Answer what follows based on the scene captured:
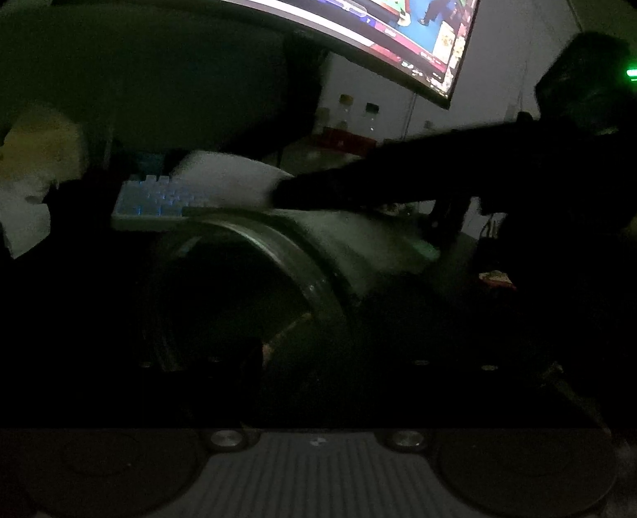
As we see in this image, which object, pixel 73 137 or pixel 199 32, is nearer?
pixel 73 137

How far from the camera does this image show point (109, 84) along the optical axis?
1.180 feet

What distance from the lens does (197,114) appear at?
1.408ft

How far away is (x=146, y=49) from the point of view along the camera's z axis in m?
0.353

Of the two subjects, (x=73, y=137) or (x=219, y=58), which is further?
(x=219, y=58)

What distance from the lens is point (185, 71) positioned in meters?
0.391

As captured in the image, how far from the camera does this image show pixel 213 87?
1.364 feet

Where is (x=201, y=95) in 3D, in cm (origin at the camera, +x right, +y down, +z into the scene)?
(-18.4, -25.9, 41.8)

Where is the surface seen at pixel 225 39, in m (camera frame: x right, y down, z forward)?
(-0.145, -0.345, 0.382)

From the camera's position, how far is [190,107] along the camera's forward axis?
42.1 centimetres

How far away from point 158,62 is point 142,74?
1.23 inches

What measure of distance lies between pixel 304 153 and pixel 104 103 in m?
0.362

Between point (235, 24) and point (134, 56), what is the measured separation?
0.170 m

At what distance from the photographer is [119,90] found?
14.59 inches

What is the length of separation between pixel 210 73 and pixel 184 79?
1.69 inches

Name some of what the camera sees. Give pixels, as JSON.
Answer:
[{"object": "dim container", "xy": [255, 287]}]

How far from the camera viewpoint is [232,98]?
432mm
